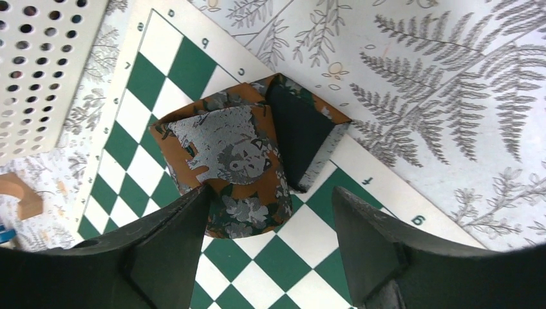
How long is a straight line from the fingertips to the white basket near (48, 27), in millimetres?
216
